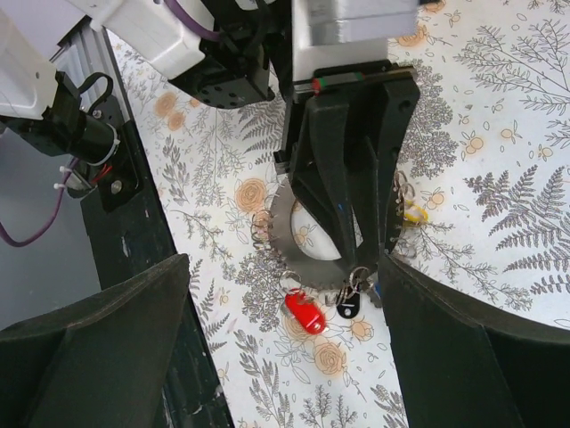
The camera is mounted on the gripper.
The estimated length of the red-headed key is 5 centimeters.
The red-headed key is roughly 2 centimeters across.
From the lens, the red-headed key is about 33 centimeters away.
